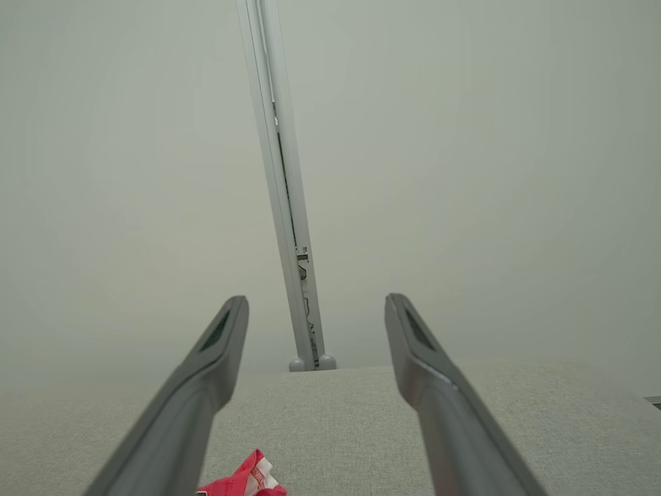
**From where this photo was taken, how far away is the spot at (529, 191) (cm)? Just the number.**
68.3

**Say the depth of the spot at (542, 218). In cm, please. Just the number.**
69.1

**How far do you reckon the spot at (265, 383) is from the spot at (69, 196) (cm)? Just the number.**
61.7

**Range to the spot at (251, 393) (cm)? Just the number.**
45.5

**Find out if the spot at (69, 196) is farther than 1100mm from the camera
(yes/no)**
No

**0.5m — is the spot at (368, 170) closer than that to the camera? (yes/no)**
No

